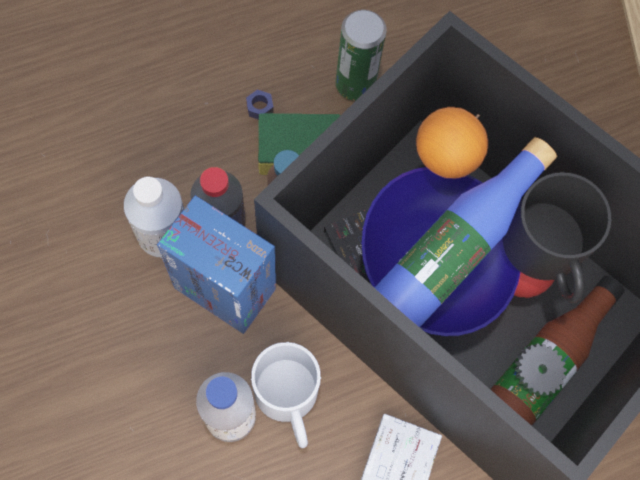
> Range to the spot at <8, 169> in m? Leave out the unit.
1.093
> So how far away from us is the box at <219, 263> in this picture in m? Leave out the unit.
0.896
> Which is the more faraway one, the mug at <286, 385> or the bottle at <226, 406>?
mug
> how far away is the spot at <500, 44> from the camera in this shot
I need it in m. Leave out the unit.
1.183
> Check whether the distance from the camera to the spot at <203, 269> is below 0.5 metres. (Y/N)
N
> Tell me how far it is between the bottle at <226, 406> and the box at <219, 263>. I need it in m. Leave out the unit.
0.146
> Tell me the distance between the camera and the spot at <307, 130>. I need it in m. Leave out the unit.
1.082
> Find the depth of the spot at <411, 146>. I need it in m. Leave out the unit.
1.123
